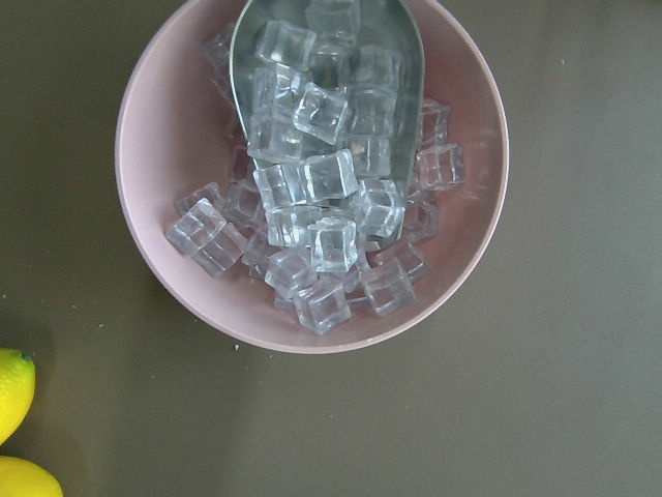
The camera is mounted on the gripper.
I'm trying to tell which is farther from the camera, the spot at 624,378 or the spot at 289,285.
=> The spot at 624,378.
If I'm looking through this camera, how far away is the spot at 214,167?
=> 31.9 centimeters.
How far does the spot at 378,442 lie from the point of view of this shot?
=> 34.8 centimeters.
